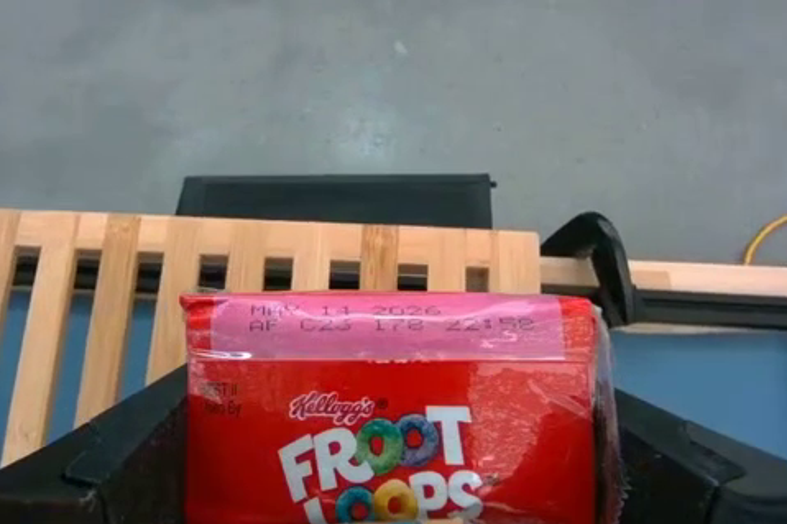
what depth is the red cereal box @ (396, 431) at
about 8.2 cm
